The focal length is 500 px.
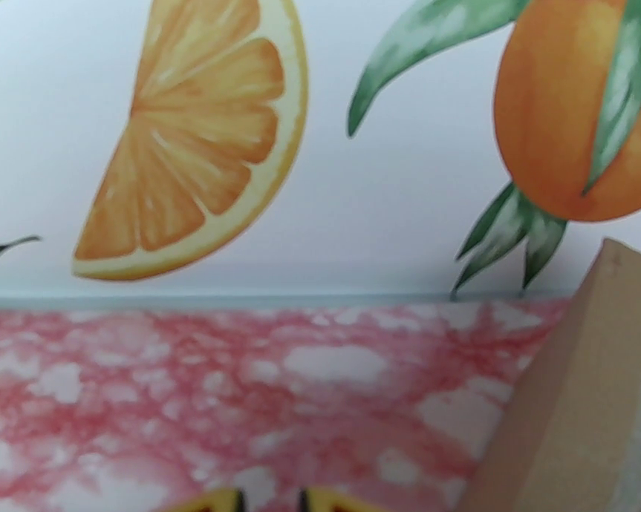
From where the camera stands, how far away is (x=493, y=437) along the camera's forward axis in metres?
0.352

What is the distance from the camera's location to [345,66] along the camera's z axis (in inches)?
12.78

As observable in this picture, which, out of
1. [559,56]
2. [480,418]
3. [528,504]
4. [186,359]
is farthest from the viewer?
[186,359]

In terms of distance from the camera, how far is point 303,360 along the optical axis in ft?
1.349

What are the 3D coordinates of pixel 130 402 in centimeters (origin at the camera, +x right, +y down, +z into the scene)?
(-15.5, 12.1, 37.3)

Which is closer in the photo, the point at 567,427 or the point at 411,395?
the point at 567,427

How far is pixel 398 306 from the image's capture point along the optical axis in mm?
456

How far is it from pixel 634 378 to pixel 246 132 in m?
0.305

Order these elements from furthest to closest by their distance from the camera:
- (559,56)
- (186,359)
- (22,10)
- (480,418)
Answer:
1. (186,359)
2. (480,418)
3. (559,56)
4. (22,10)

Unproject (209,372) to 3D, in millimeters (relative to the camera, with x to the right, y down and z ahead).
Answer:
(-91, 98, 399)

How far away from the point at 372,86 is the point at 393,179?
3.30 inches

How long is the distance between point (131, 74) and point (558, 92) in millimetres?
322

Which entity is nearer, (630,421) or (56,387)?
(630,421)

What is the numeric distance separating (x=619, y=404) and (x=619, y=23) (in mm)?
281

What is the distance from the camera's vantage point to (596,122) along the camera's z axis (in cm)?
35.4

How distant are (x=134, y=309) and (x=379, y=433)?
25.4cm

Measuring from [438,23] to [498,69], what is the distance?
0.059m

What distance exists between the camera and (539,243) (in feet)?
1.468

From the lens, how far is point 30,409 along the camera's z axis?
0.356 metres

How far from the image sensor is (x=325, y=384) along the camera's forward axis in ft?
1.296

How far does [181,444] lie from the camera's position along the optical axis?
349 mm

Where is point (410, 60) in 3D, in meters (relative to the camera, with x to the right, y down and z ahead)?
(0.065, -0.136, 0.322)

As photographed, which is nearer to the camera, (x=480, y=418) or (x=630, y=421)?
(x=630, y=421)
